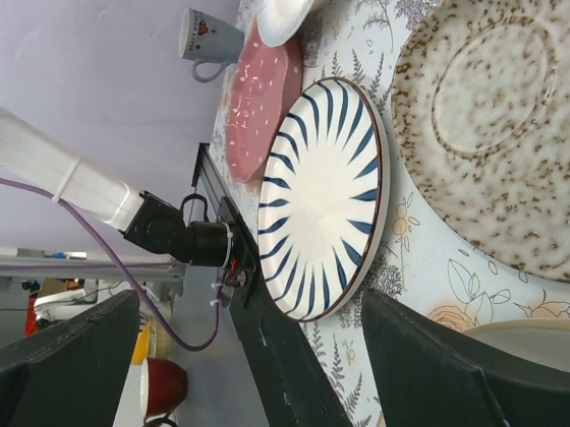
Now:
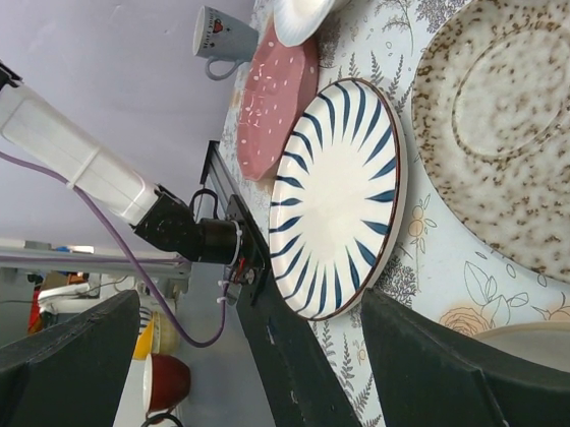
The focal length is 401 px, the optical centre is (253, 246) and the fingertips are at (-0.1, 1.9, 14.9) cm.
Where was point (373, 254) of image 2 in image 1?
[358, 253]
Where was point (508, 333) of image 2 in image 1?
[492, 331]
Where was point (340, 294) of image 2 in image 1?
[328, 294]
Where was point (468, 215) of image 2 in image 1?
[449, 212]
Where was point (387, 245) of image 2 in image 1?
[371, 244]
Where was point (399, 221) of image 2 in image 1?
[383, 219]
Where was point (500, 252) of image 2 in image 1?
[480, 249]
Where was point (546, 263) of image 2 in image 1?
[525, 260]
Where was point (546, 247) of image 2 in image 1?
[525, 243]
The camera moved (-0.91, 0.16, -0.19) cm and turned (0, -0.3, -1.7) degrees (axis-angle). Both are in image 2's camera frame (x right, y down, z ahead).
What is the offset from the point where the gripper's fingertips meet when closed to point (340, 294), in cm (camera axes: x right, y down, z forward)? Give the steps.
Same point in image 1: (328, 294)
Lens distortion: small
Corrected for the turn = (328, 294) rotated by (0, 0.3, 1.7) degrees = (329, 296)
Disparity in x = 329 - 340 = -11 px
Pixels from centre = 329 - 253 = 76 px
Depth = (focal length * move right - pixels from centre * move ahead) / disparity = (401 * (-0.91) - 76 * (-0.19)) / (-11) = (-364.91 - (-14.44)) / (-11) = -350.47 / (-11) = 31.9 cm
Right of the camera = (x - centre x) * depth / focal length = (340 - 253) * 31.9 / 401 = 6.9 cm
Down from the camera = (y - centre y) * depth / focal length = (294 - 246) * 31.9 / 401 = 3.8 cm
From the fingertips = (right, down, depth) - fingertips = (6.9, 3.8, 31.9) - (-0.1, 1.9, 14.9) = (7.0, 1.9, 17.0) cm
Is that point where the fingertips would close? no
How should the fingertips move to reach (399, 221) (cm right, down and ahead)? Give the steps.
Same point in image 1: (383, 219)
Lens distortion: small
Corrected for the turn = (383, 219) rotated by (0, 0.3, 1.7) degrees = (386, 223)
Disparity in x = 386 - 399 = -13 px
Pixels from centre = 386 - 253 = 133 px
Depth = (focal length * move right - pixels from centre * move ahead) / disparity = (401 * (-0.91) - 133 * (-0.19)) / (-13) = (-364.91 - (-25.27)) / (-13) = -339.64 / (-13) = 26.1 cm
Right of the camera = (x - centre x) * depth / focal length = (399 - 253) * 26.1 / 401 = 9.5 cm
Down from the camera = (y - centre y) * depth / focal length = (221 - 246) * 26.1 / 401 = -1.6 cm
From the fingertips = (right, down, depth) - fingertips = (9.5, -1.6, 26.1) - (-0.1, 1.9, 14.9) = (9.6, -3.5, 11.2) cm
Is that point where the fingertips would close? no
